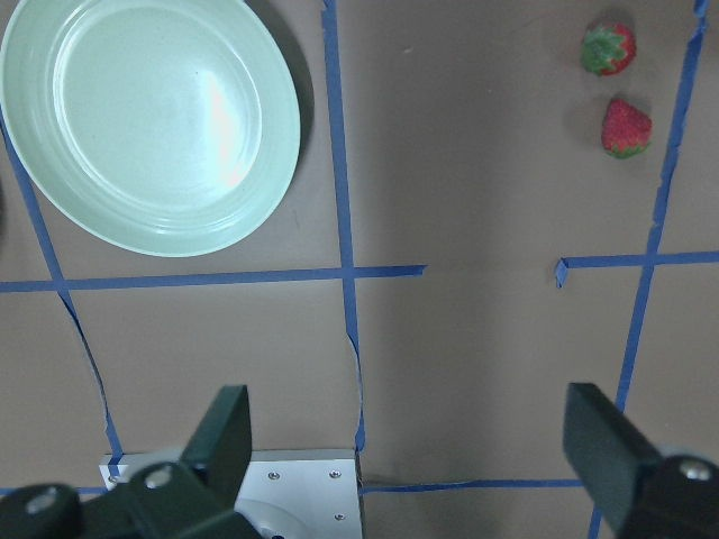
<question>Could you estimate how far the spot at pixel <115, 146> is from the camera? Report lengths in centimeters. Leave out the unit.</question>
<answer>37.4</answer>
<question>Say the depth of the spot at pixel <16, 322>. Report lengths in centimeters. Leave out the unit.</question>
<answer>45.0</answer>
<question>Say whether the spot at pixel <215, 336> sits closer to the lens than the spot at pixel <447, 505> does. True or false?</question>
<answer>True</answer>
<question>distance the spot at pixel <16, 322> and the spot at pixel <518, 256>
Report lengths in centimeters. Leave out the unit.</question>
<answer>42.6</answer>
<question>What's the range from the camera to the spot at pixel <518, 256>? Report lengths in centimeters. Leave out the unit.</question>
<answer>41.3</answer>
<question>How far do you reckon the spot at pixel <352, 90> is from the spot at pixel <115, 146>? Report lengths in centimeters. Leave out the unit.</question>
<answer>17.4</answer>
<question>Find the distance between the spot at pixel <570, 118> and the camera. Report lengths in centimeters. Leave out the unit.</question>
<answer>36.5</answer>
<question>In this picture, how far from the camera is the spot at pixel <352, 90>? Report lengths in centimeters. Leave out the unit.</question>
<answer>35.9</answer>
